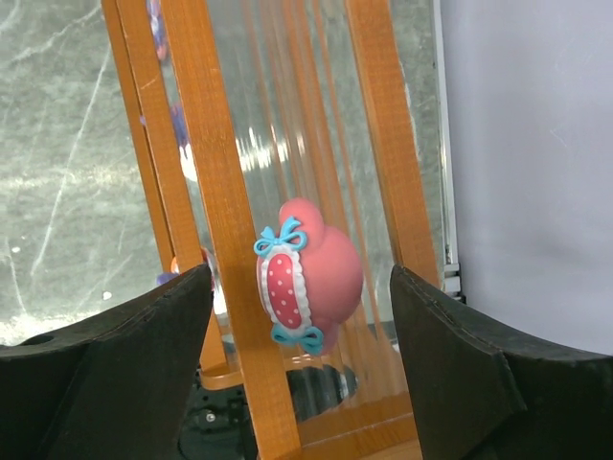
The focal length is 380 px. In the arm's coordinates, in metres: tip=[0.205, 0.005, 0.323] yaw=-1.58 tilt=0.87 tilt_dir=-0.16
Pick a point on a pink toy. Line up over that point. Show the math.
Pink toy: at (309, 265)
Spot straight below the gripper: (300, 275)
Gap right in the image: about 0.002 m
Gap up in the image: about 0.005 m
Image right, in the arm's axes = (cos(yaw), sin(yaw)) = (cos(-1.58), sin(-1.58)) = (-0.009, -1.000)
Image up, in the arm's axes = (-sin(yaw), cos(yaw)) = (1.000, -0.009)
Move = gap right * image right + gap up * image up = 0.002 * (-0.009, -1.000) + 0.005 * (1.000, -0.009) = (0.005, -0.002) m
New position = tip + move = (0.205, 0.005) + (0.005, -0.002) = (0.210, 0.003) m
Distance to move = sqrt(0.005^2 + (-0.002)^2) = 0.005 m
Already lined up (within 0.02 m)? 0.005 < 0.02, so yes
